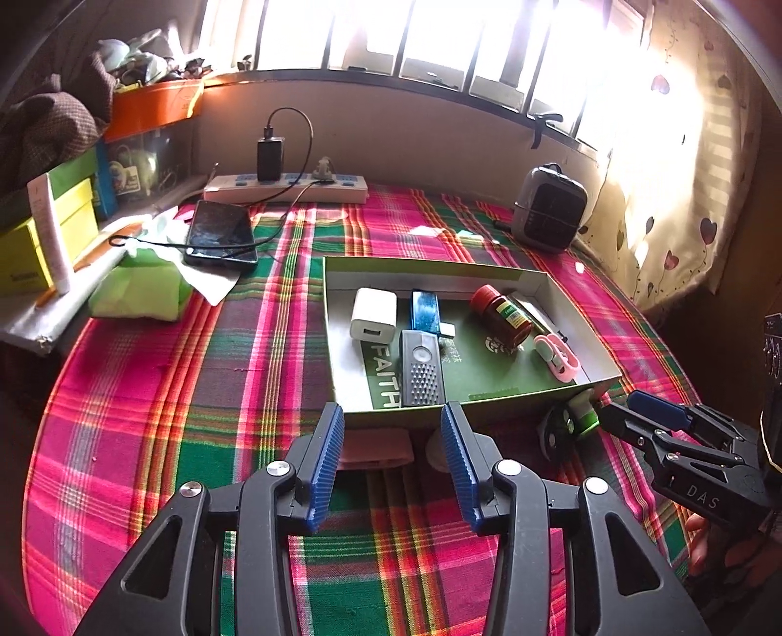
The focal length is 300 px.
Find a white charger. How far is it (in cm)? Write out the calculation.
Pixel: (373, 323)
Edges: (352, 311), (396, 319)
Size in pixels = sqrt((396 - 352)**2 + (319 - 311)**2) = 45 px
Physical size ~ 3.2 cm
Depth = focal length * physical size / size in pixels = 300 * 3.2 / 45 = 21.3 cm
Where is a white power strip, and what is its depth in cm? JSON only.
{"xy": [229, 188], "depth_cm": 36.2}
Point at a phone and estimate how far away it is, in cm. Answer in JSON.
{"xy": [224, 226], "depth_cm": 28.5}
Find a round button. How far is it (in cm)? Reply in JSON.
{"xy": [422, 354], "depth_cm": 19.6}
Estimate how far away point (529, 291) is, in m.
0.315
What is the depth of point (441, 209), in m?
0.488
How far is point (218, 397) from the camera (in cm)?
17.0
